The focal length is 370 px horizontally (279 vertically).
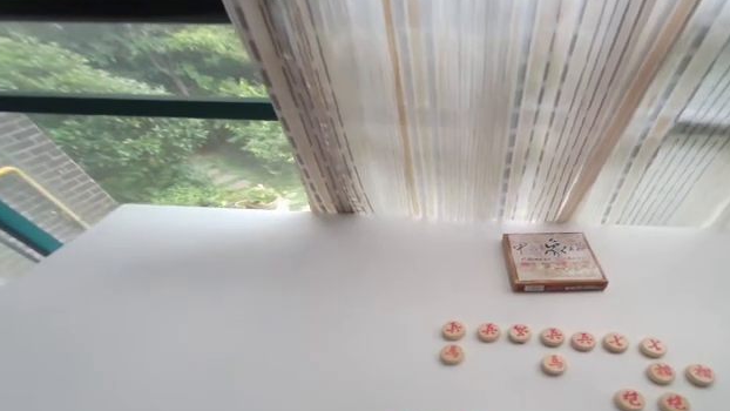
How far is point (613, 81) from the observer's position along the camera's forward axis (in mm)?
340

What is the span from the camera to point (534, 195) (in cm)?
50.2

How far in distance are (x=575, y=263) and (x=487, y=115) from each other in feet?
0.859

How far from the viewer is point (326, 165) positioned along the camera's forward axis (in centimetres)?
54.4

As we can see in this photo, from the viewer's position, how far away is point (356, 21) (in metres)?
0.402

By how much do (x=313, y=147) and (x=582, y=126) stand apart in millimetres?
333

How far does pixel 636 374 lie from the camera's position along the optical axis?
286mm

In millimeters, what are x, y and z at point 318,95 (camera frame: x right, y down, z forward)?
(-42, -152, 442)

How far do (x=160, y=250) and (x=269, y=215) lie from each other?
172 mm

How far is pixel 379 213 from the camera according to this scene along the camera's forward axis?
612mm

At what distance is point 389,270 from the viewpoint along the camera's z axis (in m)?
0.595

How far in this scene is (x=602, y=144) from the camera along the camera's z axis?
398mm

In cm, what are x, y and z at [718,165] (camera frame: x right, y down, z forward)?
(48.2, -8.0, 42.1)

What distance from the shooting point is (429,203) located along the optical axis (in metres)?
0.563

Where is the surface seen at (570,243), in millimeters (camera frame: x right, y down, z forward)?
(277, 66, 445)

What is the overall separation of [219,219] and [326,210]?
15.7 centimetres
